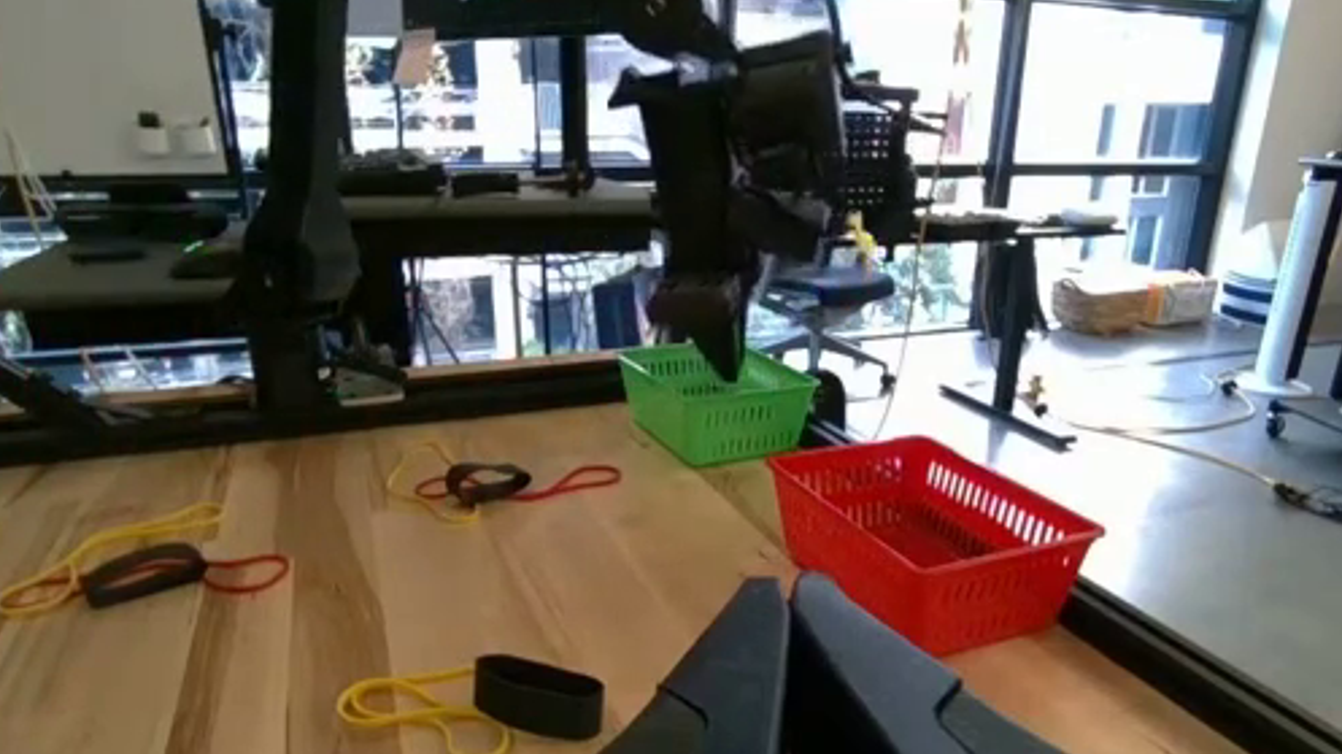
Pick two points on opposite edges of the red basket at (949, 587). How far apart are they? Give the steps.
Actual size ~ 16.6 cm
Edge pixels: (769, 462), (1057, 611)
Size in the image = sqrt((1057 - 769)**2 + (611 - 462)**2) = 324 px
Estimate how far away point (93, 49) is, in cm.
252.9
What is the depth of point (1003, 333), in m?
3.423
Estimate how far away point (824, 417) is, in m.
0.744
